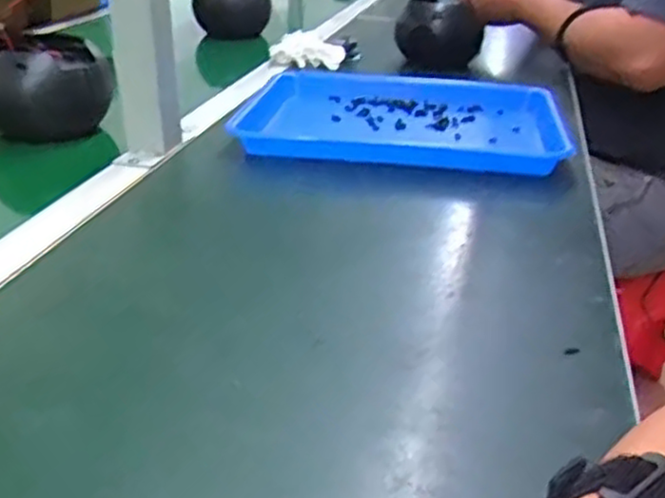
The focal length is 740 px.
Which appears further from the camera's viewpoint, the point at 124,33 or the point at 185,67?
the point at 185,67

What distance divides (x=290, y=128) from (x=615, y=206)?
0.561 meters

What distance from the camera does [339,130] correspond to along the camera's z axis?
78.8 cm

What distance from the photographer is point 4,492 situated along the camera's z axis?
34.4cm

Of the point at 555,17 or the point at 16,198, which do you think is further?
the point at 555,17

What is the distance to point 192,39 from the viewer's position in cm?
122.1

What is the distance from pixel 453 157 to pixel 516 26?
526 mm

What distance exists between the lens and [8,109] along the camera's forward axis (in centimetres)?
75.2

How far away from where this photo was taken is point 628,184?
1.096 m

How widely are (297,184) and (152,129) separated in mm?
145

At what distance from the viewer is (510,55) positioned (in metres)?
1.152

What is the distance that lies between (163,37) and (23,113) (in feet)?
0.621

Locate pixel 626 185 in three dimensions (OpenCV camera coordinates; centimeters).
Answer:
(44.2, -9.5, 109.3)

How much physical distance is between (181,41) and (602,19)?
2.163ft

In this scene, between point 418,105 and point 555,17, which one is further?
point 555,17

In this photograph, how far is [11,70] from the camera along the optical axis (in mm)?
724

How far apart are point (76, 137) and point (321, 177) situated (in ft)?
0.922

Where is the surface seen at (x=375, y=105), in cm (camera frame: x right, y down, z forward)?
(5.0, -16.7, 86.2)

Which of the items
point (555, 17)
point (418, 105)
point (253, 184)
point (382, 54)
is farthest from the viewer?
point (382, 54)

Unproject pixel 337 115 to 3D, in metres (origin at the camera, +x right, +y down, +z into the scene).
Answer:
(0.005, -0.149, 0.824)

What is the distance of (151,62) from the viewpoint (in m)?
0.666

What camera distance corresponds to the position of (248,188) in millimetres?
750

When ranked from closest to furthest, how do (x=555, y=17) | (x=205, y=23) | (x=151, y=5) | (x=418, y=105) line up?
(x=151, y=5), (x=418, y=105), (x=555, y=17), (x=205, y=23)
